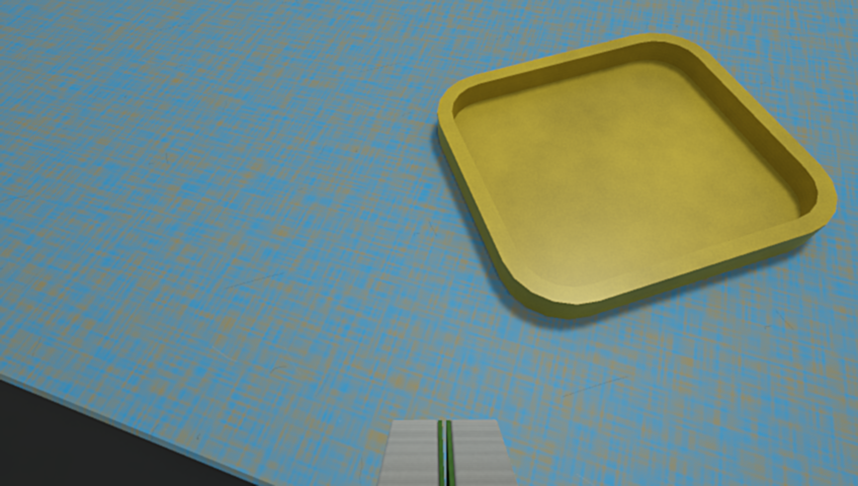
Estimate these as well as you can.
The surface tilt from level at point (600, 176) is 0°.
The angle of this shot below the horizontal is 58°.
